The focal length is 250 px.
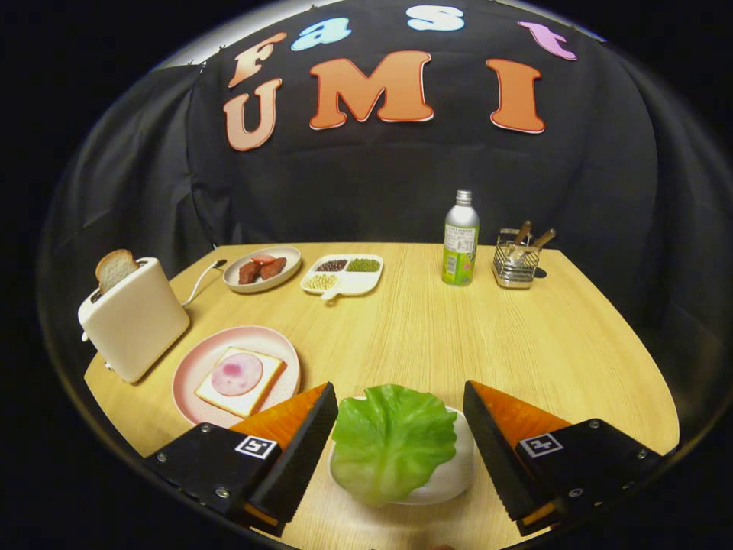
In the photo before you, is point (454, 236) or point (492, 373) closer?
point (492, 373)

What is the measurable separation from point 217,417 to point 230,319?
0.246 meters

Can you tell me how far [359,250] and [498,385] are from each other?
51.4cm

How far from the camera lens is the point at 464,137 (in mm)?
542

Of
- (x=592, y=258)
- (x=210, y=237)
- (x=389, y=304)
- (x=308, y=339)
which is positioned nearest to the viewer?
(x=308, y=339)

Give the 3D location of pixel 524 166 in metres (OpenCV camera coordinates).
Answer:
(0.415, -0.353, 0.527)

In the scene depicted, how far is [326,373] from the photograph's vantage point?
0.305 meters

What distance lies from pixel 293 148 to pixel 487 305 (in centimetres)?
78.6

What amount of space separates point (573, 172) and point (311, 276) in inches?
30.62

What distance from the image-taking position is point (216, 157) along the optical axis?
2.814 feet

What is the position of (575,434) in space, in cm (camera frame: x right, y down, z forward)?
(7.2, 6.6, 4.7)

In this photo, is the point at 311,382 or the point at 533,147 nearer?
the point at 311,382

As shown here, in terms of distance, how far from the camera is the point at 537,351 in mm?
280

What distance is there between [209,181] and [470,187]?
1.123 meters

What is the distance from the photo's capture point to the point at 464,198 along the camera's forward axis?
0.386 metres

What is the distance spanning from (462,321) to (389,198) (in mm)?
501

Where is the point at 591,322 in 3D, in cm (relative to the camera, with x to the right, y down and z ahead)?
(38.3, 9.2, 29.6)

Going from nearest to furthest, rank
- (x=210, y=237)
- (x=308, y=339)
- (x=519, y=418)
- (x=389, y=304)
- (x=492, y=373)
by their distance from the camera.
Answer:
(x=519, y=418), (x=492, y=373), (x=308, y=339), (x=389, y=304), (x=210, y=237)

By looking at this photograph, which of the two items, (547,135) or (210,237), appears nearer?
(547,135)

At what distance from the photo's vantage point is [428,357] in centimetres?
31.1

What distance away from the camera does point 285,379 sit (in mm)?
284

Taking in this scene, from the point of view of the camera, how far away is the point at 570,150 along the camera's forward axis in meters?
0.444

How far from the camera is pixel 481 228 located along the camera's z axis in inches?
26.52
